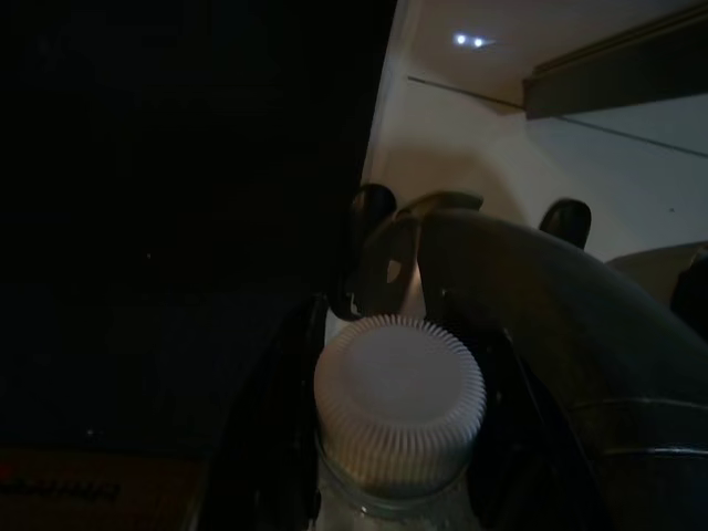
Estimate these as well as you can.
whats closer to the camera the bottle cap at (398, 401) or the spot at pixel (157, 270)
The bottle cap at (398, 401)
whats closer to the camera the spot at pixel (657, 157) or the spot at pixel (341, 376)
The spot at pixel (341, 376)
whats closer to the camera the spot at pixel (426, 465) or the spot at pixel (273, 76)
The spot at pixel (426, 465)
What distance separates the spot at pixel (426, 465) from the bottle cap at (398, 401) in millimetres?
10 mm
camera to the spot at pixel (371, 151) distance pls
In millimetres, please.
555 mm
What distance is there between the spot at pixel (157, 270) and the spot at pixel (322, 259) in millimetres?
202 mm
